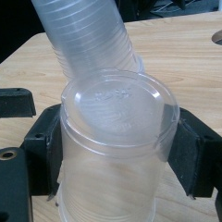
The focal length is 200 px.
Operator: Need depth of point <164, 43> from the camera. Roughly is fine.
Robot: 14 in
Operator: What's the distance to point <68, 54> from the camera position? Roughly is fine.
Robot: 6 in
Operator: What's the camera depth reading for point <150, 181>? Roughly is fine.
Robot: 4 in
